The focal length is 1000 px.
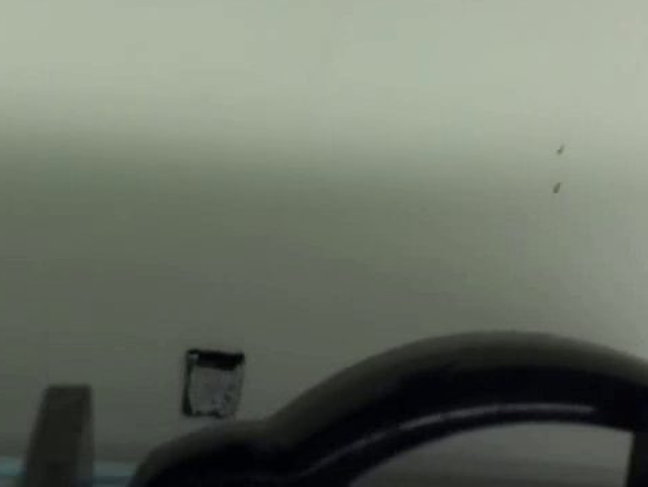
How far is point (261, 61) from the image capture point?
0.279 metres

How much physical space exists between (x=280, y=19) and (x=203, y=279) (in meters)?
0.084

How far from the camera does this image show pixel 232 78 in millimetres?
280

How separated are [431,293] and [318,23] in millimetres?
94

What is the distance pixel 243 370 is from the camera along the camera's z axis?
32.6 cm

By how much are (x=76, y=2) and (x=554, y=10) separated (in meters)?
0.128

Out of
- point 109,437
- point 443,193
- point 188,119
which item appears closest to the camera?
point 188,119

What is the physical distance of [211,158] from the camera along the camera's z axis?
291 mm

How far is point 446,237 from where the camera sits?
0.313m

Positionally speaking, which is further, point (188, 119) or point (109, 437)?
point (109, 437)

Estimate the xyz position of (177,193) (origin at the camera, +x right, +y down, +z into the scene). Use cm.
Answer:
(-4.4, -1.5, 29.4)

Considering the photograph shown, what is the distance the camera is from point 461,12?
0.280 m

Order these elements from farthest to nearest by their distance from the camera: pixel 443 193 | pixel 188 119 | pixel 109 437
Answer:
pixel 109 437, pixel 443 193, pixel 188 119

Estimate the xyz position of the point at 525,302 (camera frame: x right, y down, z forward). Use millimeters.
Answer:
(62, 19, 327)

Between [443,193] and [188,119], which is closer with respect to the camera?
[188,119]

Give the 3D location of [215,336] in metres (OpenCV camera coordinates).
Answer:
(-0.035, 0.030, 0.320)

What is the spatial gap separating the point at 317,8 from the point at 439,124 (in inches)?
1.95

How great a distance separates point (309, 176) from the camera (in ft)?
0.974

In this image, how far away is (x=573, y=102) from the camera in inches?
11.71

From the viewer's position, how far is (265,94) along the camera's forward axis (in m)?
0.283

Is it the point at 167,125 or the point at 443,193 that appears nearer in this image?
the point at 167,125

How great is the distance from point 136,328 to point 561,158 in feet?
0.452

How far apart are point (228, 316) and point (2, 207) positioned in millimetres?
79
